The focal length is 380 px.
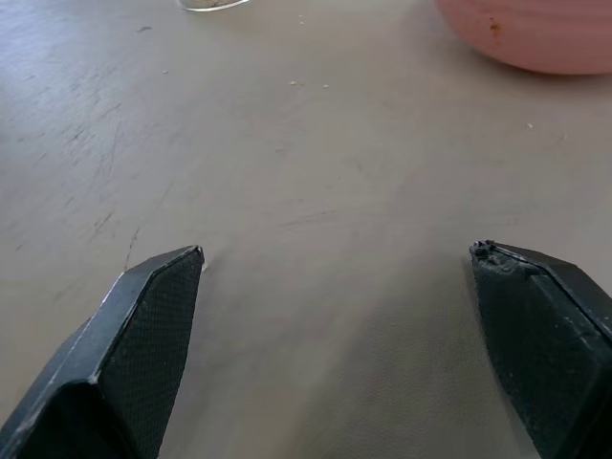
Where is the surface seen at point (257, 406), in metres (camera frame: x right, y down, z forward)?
(-0.010, 0.041, 0.087)

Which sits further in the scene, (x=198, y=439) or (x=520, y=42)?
(x=520, y=42)

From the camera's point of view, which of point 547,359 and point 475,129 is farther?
point 475,129

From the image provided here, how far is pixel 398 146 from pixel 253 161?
0.173ft

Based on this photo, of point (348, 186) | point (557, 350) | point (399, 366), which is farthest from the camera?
point (348, 186)

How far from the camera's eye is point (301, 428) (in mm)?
84

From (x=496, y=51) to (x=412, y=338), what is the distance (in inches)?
4.74

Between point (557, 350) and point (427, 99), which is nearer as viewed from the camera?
point (557, 350)

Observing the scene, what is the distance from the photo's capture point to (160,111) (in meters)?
0.17

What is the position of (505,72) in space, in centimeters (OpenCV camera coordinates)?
(8.6, -6.6, 15.7)

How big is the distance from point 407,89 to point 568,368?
0.12 meters

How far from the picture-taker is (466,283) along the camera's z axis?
0.10 metres

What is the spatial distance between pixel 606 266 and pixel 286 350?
0.09 metres

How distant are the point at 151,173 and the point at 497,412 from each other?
13.1 cm

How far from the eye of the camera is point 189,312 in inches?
3.89

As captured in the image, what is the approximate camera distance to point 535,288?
2.82 inches

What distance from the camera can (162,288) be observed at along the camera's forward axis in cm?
7.7

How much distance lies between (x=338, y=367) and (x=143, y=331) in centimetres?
4.7

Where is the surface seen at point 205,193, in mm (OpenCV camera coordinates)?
(-33, -12, 131)

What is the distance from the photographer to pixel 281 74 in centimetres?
17.6

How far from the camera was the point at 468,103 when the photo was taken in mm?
142

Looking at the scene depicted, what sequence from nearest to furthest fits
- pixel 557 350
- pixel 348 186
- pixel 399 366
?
pixel 557 350 < pixel 399 366 < pixel 348 186

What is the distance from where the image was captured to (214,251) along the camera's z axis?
0.12m
